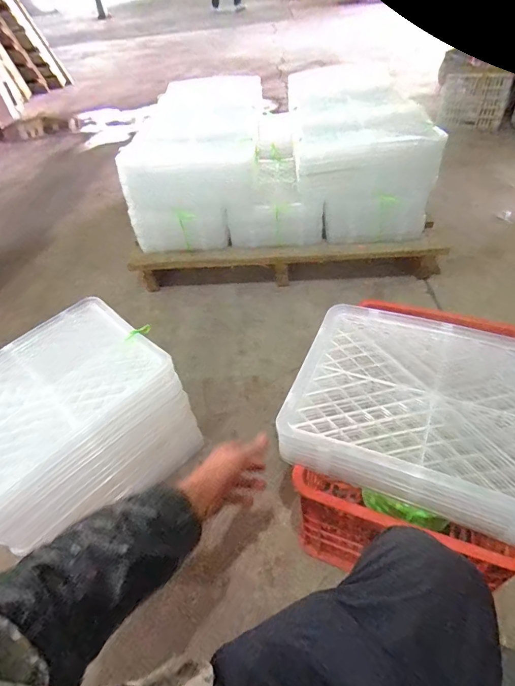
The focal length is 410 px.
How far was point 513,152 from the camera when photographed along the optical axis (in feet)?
5.694

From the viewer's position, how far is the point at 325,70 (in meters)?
1.477

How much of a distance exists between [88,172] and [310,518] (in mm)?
2064

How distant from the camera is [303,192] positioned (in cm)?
118.4

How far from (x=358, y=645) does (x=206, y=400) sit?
789 millimetres

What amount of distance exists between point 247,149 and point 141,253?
476 millimetres

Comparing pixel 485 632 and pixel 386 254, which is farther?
pixel 386 254

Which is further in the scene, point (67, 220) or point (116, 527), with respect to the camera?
point (67, 220)

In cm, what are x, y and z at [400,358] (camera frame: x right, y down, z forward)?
(24.2, 2.6, 68.5)

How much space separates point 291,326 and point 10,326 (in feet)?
3.267

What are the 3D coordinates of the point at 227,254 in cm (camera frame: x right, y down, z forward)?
(-10.0, -29.4, 135.1)

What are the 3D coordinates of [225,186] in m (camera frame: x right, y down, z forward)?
(-0.097, -0.474, 1.229)

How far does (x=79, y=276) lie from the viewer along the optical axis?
152.5cm

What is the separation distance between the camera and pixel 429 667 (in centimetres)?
32.6

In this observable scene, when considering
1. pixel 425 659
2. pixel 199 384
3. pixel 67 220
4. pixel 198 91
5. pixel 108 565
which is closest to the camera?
pixel 425 659

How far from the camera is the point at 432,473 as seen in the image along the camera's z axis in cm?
53.1

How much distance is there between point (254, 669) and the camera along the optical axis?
35.2cm

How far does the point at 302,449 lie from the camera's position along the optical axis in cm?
60.9

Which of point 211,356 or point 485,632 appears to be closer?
point 485,632

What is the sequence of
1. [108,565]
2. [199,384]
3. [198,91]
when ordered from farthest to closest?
1. [198,91]
2. [199,384]
3. [108,565]

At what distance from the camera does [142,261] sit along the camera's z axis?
1368 mm

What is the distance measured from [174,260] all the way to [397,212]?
72.1cm

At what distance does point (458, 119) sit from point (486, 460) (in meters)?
2.012
